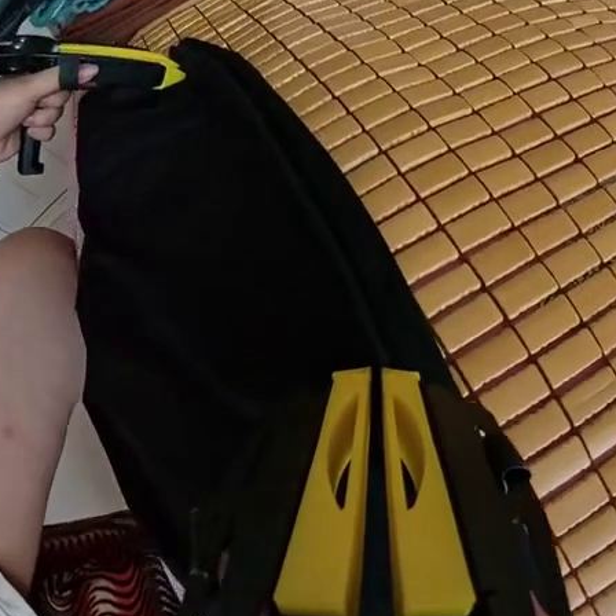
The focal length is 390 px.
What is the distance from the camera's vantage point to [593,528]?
0.169m

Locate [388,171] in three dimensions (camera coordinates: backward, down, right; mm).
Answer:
(-283, -105, 57)

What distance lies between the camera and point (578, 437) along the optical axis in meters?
0.191

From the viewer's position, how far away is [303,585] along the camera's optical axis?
5.7 centimetres

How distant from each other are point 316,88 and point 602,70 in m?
0.269

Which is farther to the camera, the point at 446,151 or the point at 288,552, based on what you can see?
the point at 446,151

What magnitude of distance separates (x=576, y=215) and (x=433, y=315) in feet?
0.439

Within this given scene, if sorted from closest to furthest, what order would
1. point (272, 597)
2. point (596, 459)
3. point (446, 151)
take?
point (272, 597) → point (596, 459) → point (446, 151)

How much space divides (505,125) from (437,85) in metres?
0.070

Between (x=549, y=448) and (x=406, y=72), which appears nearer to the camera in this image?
(x=549, y=448)

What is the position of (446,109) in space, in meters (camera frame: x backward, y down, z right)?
(-0.290, -0.169, 0.106)

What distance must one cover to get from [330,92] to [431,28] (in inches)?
5.35

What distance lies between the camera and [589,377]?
7.86 inches

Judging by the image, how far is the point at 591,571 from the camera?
16.0cm

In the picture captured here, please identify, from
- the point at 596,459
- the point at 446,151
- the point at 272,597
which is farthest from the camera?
the point at 446,151

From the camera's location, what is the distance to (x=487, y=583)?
0.050 metres

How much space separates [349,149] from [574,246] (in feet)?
0.606

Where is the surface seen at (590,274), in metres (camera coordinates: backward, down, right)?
(-0.218, -0.030, 0.189)

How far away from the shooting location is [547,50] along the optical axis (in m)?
0.285

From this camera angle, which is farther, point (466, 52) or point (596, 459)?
point (466, 52)

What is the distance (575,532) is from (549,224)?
21.0cm

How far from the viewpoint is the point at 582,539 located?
0.170 metres

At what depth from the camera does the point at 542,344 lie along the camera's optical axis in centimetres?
21.5
